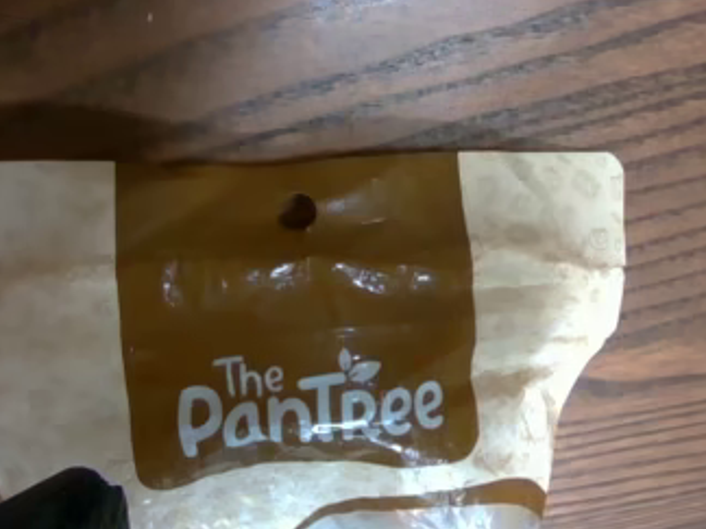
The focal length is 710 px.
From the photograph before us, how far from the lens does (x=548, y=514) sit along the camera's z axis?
0.689 ft

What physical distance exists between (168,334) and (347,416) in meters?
0.038

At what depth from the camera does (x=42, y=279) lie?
0.139m

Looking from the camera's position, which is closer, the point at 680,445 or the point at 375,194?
the point at 375,194

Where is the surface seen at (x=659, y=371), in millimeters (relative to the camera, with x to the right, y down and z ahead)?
(87, 30, 192)

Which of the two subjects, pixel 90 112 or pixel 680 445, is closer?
pixel 90 112

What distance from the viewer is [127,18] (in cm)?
14.2

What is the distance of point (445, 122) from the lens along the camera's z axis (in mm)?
156

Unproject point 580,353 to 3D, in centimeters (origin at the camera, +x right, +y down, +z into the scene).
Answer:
(5.5, 2.2, 16.6)

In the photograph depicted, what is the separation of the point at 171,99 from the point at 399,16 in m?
0.049

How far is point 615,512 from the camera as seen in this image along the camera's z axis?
214mm

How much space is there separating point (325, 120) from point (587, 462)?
0.418 ft

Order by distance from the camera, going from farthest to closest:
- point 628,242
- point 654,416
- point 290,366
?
1. point 654,416
2. point 628,242
3. point 290,366

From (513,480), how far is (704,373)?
0.075 meters

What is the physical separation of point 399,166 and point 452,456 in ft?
0.206

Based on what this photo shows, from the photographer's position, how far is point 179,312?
0.459 feet

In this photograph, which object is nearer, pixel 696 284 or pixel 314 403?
pixel 314 403

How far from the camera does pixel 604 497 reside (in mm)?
210

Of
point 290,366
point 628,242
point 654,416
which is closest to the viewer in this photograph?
point 290,366

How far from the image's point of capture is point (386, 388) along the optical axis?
144 millimetres

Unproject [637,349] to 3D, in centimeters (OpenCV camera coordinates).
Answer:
(7.9, 2.4, 18.8)

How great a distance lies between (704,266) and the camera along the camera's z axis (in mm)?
179

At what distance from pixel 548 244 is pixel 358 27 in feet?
0.204
